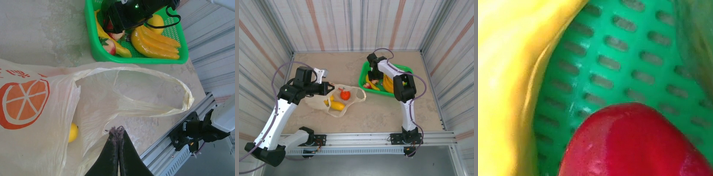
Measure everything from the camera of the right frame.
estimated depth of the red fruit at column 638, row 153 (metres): 0.079
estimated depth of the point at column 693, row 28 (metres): 0.062
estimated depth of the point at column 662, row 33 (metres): 0.103
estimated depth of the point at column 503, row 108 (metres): 0.085
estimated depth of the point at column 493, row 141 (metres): 0.086
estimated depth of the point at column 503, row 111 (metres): 0.085
